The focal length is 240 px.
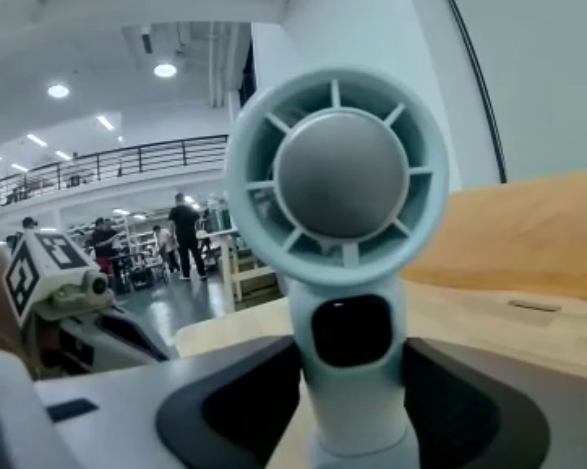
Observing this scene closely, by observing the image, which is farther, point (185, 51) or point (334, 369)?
point (185, 51)

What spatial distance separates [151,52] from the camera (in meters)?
4.322

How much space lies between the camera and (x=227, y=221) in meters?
1.760

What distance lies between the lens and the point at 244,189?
74 mm

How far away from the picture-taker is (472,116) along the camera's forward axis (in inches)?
23.82

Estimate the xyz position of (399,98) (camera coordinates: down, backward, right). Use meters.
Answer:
(-0.044, -0.066, 0.032)

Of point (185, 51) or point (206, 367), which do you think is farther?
point (185, 51)

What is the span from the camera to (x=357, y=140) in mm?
64

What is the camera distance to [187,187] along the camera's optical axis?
5.611m

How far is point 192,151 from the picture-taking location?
5693 mm

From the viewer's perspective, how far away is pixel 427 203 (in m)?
0.068

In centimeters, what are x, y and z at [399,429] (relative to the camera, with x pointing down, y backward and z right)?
(9.2, -9.0, 4.4)

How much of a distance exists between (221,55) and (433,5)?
5.427 m

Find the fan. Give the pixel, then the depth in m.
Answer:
(338, 179), 0.066 m

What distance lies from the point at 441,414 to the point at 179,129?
653.9 centimetres

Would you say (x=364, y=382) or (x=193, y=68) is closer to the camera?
(x=364, y=382)

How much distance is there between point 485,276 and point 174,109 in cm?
657.9

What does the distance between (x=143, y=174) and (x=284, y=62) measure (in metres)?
4.727
